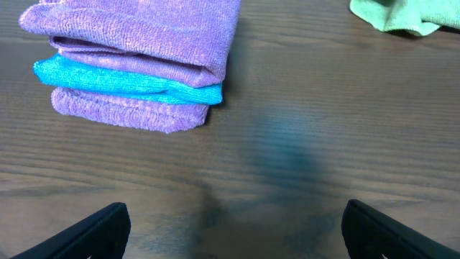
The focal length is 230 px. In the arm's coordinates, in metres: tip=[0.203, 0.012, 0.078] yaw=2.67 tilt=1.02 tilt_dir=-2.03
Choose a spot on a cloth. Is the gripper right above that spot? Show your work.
Cloth: at (60, 72)
Where the gripper would land: (231, 241)
Gap right in the picture ~ -0.142 m
Gap up in the picture ~ 0.118 m
Picture right, in the arm's axes = (cos(yaw), sin(yaw)) = (cos(2.67), sin(2.67)) = (-0.891, 0.454)
Picture up, in the arm's axes = (-sin(yaw), cos(yaw)) = (-0.454, -0.891)
Move = gap right * picture right + gap up * picture up = -0.142 * (-0.891, 0.454) + 0.118 * (-0.454, -0.891) = (0.073, -0.170) m
Goal = tip + move = (0.203, 0.012) + (0.073, -0.170) = (0.276, -0.158) m
Distance to move = sqrt(0.073**2 + (-0.170)**2) = 0.185 m
Lined up (within 0.02 m)? 0.185 >= 0.02, so no
